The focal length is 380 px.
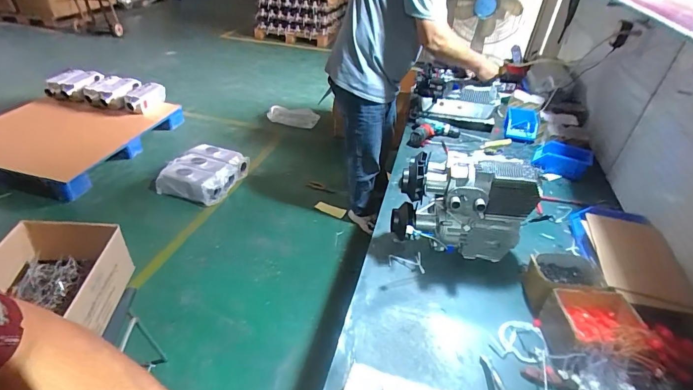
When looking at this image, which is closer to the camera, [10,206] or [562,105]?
[562,105]

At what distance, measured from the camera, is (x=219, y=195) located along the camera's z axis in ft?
7.22

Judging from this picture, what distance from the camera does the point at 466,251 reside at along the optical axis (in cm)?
104.6

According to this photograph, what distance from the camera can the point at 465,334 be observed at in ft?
2.85

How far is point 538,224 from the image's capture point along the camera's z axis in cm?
120.4

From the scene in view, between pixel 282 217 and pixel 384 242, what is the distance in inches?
47.57

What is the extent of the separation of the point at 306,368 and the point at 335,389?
2.906ft

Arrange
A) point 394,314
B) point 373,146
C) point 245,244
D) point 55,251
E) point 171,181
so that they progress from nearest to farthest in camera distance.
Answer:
point 394,314 < point 55,251 < point 373,146 < point 245,244 < point 171,181

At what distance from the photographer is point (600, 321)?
852mm

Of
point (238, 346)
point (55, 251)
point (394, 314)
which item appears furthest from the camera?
point (238, 346)

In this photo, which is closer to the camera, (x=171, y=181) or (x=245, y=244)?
(x=245, y=244)

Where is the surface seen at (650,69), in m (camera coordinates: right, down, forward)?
(0.995, -0.412, 1.307)

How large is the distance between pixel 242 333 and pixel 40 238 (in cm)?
83.3

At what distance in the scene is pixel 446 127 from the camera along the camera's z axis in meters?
1.64

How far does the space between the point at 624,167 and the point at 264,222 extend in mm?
1641

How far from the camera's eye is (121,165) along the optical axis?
2.44m

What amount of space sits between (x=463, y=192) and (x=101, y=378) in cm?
81.1

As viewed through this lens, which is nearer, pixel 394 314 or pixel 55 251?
pixel 394 314

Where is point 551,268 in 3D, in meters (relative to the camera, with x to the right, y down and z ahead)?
(0.516, 0.186, 0.987)

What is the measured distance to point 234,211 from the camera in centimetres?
222.2

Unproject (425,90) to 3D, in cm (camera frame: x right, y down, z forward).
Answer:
(34.0, -45.0, 168.8)

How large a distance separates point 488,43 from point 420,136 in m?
1.20

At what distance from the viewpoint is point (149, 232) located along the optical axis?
2140 millimetres
